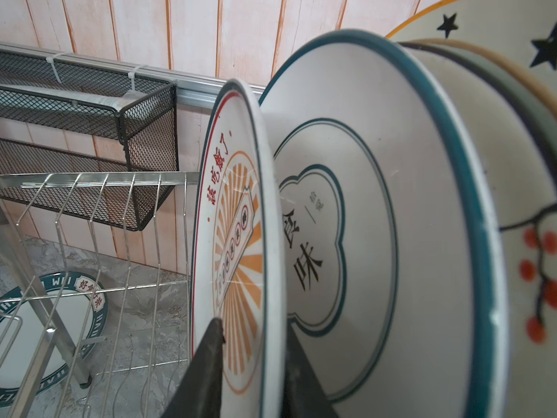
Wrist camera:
How far is it from the fingertips to the star plate at pixel (534, 39)?
=> 149 mm.
Compute the depth of the sunburst plate at pixel (236, 238) in camera coordinates.
=> 135 mm.
Aligning with the sunburst plate at pixel (236, 238). Lateral correction? Vertical correction?
=> 9 mm to the left, then 5 mm up.
